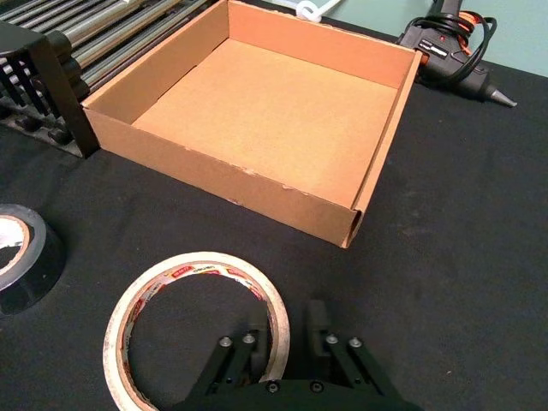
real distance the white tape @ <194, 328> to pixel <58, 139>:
175 mm
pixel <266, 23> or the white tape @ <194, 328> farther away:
Pixel <266, 23>
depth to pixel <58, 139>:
244 mm
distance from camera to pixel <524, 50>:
347 mm
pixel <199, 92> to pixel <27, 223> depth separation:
120 mm
